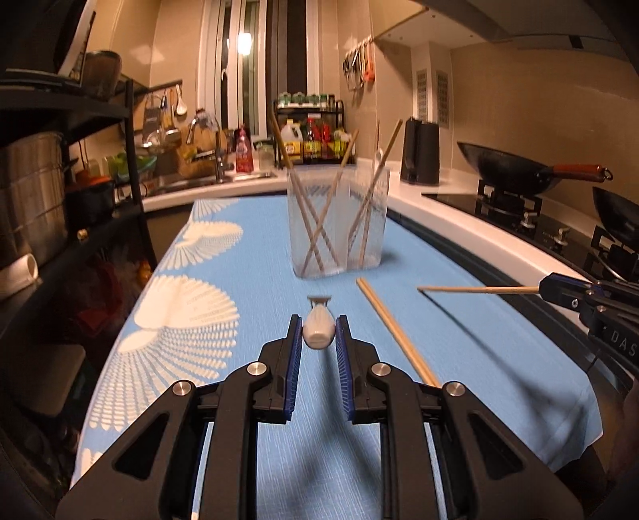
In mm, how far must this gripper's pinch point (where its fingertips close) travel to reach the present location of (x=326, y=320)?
8

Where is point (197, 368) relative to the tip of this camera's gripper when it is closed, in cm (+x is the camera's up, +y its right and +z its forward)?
(-7.0, -12.0, 7.2)

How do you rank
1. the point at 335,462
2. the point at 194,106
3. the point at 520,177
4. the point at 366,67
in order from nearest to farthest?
the point at 335,462 → the point at 520,177 → the point at 366,67 → the point at 194,106

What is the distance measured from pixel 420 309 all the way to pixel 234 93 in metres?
1.590

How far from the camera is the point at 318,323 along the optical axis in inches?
4.81

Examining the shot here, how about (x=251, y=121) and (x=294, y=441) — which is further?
(x=251, y=121)

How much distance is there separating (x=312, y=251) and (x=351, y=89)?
1216mm

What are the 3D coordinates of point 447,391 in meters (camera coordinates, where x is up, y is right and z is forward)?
(-0.042, 0.041, 0.064)

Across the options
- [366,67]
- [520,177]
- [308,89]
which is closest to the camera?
[520,177]

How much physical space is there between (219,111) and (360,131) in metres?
0.892

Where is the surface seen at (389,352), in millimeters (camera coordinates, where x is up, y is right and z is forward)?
(-90, 68, 224)

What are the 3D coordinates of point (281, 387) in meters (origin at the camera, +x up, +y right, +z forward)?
(-0.042, -0.013, 0.073)

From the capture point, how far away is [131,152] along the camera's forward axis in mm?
628

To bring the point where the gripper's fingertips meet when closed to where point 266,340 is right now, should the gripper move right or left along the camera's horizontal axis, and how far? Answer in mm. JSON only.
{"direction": "left", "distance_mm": 57}

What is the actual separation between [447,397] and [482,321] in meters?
0.247

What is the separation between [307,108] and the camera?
118.3 cm

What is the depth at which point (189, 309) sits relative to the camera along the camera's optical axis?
0.282m

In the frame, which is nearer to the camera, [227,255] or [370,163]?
[227,255]

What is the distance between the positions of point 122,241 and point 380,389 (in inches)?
42.02

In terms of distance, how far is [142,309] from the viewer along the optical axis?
264 millimetres

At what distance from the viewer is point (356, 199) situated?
13.04 inches

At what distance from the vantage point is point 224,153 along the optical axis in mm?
1193

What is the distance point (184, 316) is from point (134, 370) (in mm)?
101

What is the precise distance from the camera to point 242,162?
1.252 m

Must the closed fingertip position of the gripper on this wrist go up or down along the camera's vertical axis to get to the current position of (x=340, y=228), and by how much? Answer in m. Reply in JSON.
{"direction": "up", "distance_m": 0.081}

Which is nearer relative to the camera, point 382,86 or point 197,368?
point 197,368

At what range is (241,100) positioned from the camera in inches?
48.98
